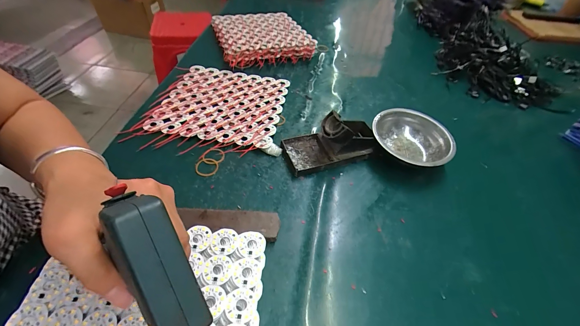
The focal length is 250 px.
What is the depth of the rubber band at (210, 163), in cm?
37.6
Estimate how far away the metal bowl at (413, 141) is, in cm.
42.9
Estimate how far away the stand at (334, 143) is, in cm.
39.7
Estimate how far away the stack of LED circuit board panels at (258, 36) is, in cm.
64.2
